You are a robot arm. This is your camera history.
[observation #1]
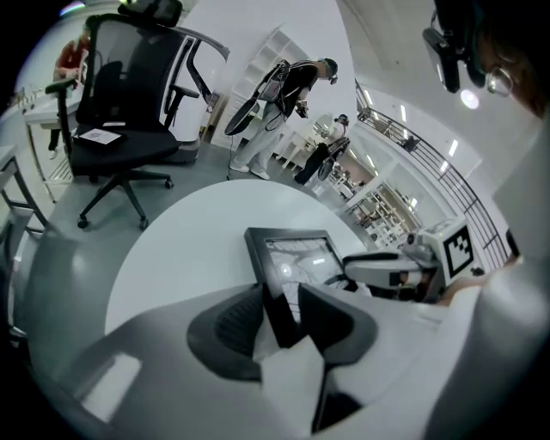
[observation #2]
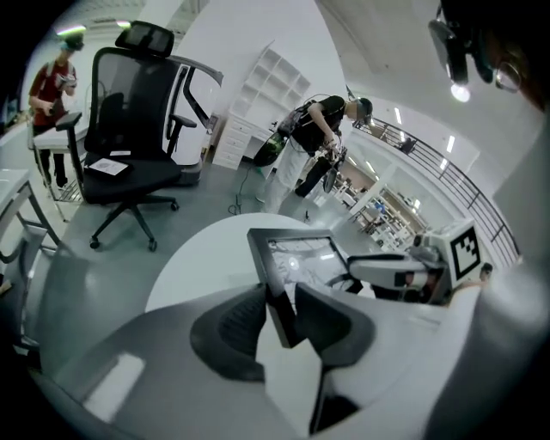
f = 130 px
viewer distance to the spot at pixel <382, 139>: 3.9 m
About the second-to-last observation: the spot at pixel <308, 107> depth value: 2.0 m
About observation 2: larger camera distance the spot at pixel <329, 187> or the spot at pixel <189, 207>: the spot at pixel <329, 187>
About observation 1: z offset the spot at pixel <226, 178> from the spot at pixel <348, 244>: 1.0 m
